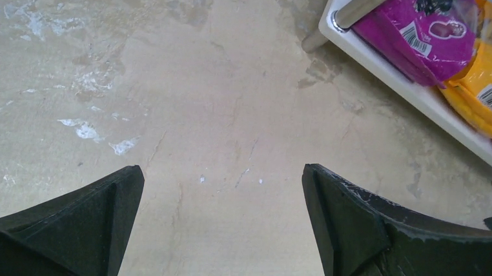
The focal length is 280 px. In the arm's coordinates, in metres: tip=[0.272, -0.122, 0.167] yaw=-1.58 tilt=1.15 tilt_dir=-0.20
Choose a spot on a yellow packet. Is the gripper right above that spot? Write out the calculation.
Yellow packet: pixel (476, 90)
Where the gripper would land: (171, 186)
Offset right in the image: about 0.345 m
Offset up in the image: about 0.118 m
Image right, in the arm's axes = (cos(yaw), sin(yaw)) = (cos(-1.58), sin(-1.58)) = (-0.009, -1.000)
Image up, in the arm's axes = (-sin(yaw), cos(yaw)) = (1.000, -0.009)
Move = offset right * image right + offset up * image up = 0.345 * (-0.009, -1.000) + 0.118 * (1.000, -0.009) = (0.115, -0.346) m
New position = tip + move = (0.272, -0.122) + (0.115, -0.346) = (0.387, -0.468) m
Length of the move = sqrt(0.115^2 + (-0.346)^2) = 0.365 m
Lined up (within 0.02 m)? 0.365 >= 0.02, so no
